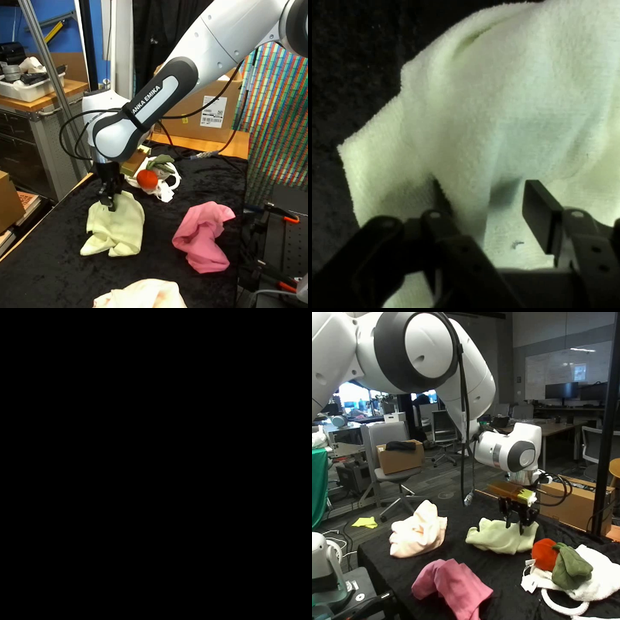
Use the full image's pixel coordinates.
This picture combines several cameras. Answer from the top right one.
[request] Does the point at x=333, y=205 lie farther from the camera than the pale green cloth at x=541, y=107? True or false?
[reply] True
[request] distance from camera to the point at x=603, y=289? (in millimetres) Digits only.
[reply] 81
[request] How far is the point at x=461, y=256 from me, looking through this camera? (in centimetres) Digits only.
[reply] 9.2
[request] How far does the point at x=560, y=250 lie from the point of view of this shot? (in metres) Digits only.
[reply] 0.127
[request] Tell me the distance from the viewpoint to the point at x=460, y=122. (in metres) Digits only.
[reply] 0.147
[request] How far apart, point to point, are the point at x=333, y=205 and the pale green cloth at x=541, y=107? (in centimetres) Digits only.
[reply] 14.0
